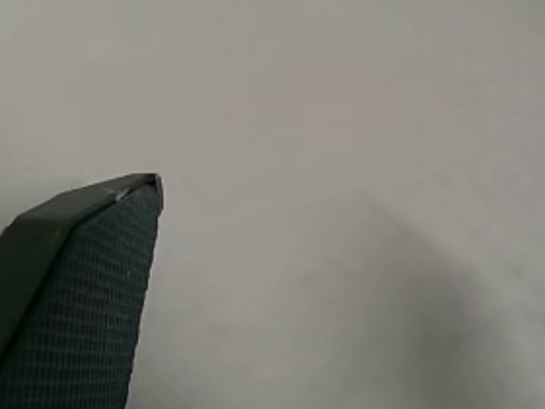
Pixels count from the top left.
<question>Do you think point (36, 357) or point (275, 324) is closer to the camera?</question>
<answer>Point (36, 357).</answer>
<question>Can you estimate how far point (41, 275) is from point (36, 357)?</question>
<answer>0.007 meters.</answer>
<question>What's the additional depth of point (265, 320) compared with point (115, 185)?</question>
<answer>0.026 meters.</answer>
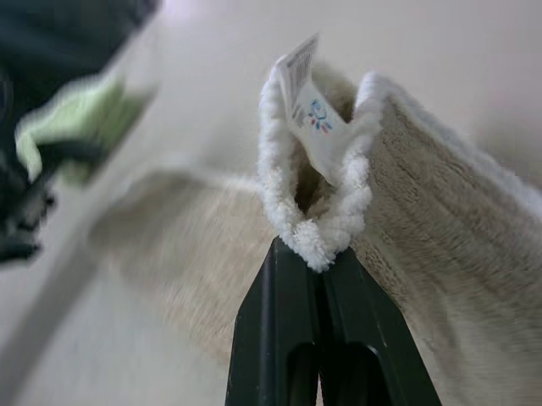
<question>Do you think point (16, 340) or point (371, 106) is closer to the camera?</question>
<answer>Point (371, 106).</answer>
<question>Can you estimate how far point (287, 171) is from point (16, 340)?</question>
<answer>0.344 meters.</answer>
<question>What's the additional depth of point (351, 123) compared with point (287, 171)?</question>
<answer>0.023 meters.</answer>
